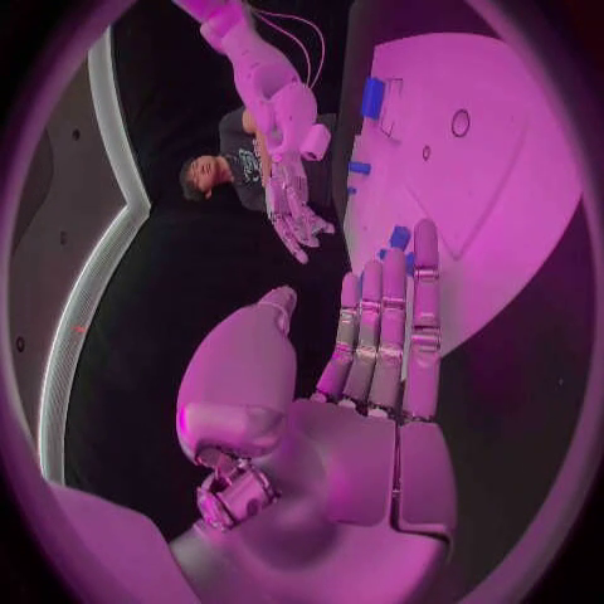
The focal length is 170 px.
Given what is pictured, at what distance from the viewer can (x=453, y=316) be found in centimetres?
11.7

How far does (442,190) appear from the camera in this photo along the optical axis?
0.111 meters

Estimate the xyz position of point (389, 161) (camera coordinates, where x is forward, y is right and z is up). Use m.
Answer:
(0.195, 0.124, 0.164)

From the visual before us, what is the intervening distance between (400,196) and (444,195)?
0.078 metres

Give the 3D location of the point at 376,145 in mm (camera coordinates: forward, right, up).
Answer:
(225, 124, 214)

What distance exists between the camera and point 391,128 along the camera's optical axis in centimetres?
16.0

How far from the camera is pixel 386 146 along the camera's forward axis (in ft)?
0.645

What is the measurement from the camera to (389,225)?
0.214 m

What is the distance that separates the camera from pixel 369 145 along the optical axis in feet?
0.819

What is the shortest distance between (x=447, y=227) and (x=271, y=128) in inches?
11.71

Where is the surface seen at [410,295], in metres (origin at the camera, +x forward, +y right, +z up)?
(0.178, 0.127, 0.007)

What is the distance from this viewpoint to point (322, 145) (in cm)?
24.6

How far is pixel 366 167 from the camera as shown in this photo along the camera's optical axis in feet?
0.790

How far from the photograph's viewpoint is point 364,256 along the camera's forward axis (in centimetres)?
31.0
